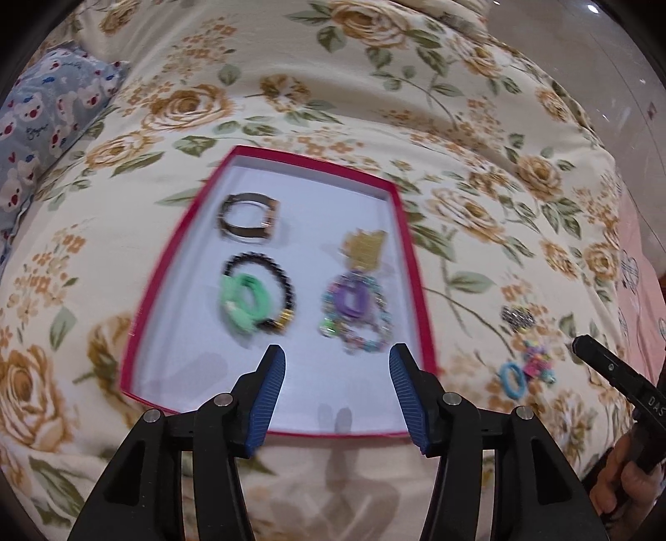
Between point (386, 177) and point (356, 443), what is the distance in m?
0.35

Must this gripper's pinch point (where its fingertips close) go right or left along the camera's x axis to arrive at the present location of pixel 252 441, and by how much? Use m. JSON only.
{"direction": "left", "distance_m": 0.026}

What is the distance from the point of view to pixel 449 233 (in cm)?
32.3

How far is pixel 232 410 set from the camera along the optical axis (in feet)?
0.23

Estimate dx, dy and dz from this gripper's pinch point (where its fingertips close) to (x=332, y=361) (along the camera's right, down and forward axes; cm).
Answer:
(-0.3, 2.2, 5.4)

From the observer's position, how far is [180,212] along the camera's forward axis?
221 millimetres

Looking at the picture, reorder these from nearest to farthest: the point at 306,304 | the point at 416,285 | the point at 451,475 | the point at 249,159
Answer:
1. the point at 451,475
2. the point at 306,304
3. the point at 416,285
4. the point at 249,159

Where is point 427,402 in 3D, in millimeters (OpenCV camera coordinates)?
(30, 40, 76)

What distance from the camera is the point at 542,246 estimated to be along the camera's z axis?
1.317 ft

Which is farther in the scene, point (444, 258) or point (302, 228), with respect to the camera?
point (444, 258)

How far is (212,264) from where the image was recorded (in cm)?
19.8

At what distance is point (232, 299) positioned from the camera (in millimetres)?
171

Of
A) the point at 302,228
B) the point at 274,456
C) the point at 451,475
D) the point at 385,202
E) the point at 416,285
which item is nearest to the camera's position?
the point at 451,475

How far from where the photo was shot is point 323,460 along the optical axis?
0.14 m

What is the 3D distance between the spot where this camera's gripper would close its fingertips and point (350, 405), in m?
0.07

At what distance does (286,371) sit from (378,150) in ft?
1.26

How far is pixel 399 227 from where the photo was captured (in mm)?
278

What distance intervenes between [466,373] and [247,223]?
250mm

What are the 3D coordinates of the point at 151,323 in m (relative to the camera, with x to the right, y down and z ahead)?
(-0.132, 0.028, 0.145)

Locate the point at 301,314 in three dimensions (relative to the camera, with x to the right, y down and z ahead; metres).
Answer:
(-0.028, 0.023, 0.199)

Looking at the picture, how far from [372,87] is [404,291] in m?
0.43

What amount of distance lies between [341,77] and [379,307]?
457mm

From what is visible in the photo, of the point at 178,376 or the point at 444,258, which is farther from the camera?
the point at 444,258

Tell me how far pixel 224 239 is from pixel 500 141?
65.3cm

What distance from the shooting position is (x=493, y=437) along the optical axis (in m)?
0.06

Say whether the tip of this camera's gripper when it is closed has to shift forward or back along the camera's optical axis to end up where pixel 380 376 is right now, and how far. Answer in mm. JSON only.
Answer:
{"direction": "forward", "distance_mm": 57}

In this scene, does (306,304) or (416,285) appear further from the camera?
(416,285)
